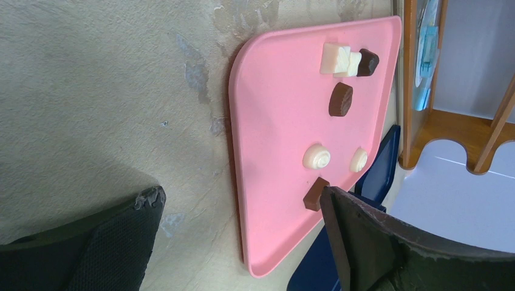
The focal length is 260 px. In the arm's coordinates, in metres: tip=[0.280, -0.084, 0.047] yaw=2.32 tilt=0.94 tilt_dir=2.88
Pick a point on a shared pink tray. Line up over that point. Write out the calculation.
Shared pink tray: pixel (279, 89)
Spot straight below the gripper: (204, 171)
Offset right in the image ≈ 0.074 m
Offset up in the image ≈ 0.044 m
Image right, in the arm's axes = (cos(yaw), sin(yaw)) = (cos(2.32), sin(2.32)) = (-0.681, 0.732)
Image up, in the arm's axes = (-sin(yaw), cos(yaw)) = (-0.732, -0.681)
Move = offset right · image right + offset up · image up = 0.074 · (-0.681, 0.732) + 0.044 · (-0.732, -0.681) = (-0.083, 0.024) m
Goal = tip + move = (0.280, -0.084) + (-0.083, 0.024) = (0.197, -0.060) m
Distance to move = √((-0.083)² + 0.024²) = 0.086 m
Already lined up (within 0.02 m)? 0.086 ≥ 0.02, so no
